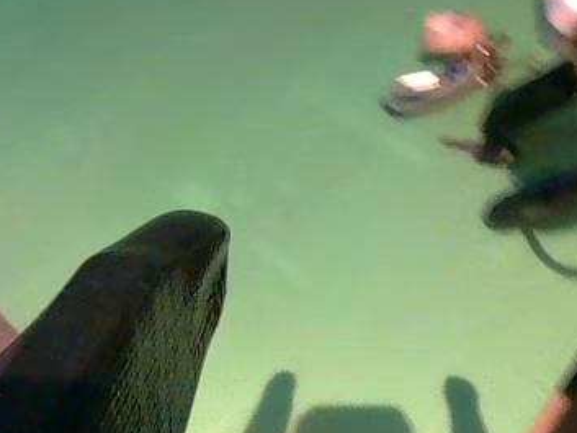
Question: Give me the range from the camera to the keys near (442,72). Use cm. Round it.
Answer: 40 cm

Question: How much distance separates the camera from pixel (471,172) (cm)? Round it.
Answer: 36 cm

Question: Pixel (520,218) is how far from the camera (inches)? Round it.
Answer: 13 in

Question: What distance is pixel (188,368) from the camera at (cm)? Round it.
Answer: 9 cm

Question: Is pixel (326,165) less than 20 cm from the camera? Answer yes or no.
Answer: no

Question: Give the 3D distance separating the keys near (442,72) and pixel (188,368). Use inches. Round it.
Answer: 13 in

